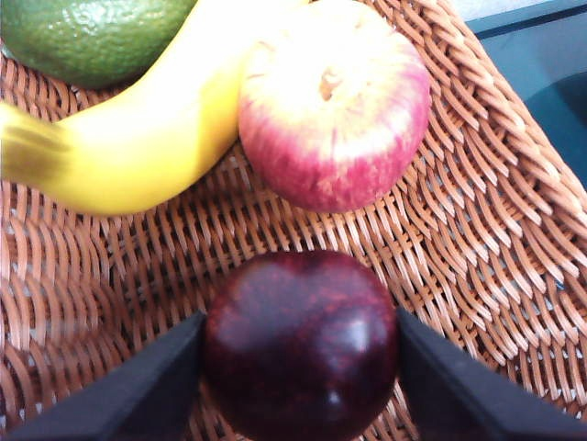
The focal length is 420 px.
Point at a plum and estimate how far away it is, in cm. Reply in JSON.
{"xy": [302, 344], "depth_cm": 10.0}
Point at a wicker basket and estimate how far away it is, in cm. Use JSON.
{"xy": [477, 231], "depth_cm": 16.2}
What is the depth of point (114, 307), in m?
0.162
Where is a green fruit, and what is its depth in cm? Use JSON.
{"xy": [93, 38], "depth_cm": 16.4}
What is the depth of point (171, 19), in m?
0.172
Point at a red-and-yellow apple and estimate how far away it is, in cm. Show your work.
Location: (335, 102)
Edges: (266, 180), (397, 32)
Apparent span = √((397 − 266)² + (180 − 32)²) = 198 px
Actual span ≈ 6.5 cm
Distance from the camera = focal length × actual span ÷ apparent span = 420 × 6.5 ÷ 198 = 13.8 cm
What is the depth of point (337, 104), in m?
0.132
